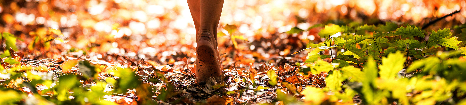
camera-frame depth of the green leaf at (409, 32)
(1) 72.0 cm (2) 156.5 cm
1
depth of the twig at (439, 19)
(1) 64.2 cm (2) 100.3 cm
2
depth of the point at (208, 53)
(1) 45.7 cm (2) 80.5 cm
2
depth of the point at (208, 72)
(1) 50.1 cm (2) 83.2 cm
2
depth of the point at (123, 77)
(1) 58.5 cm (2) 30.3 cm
1
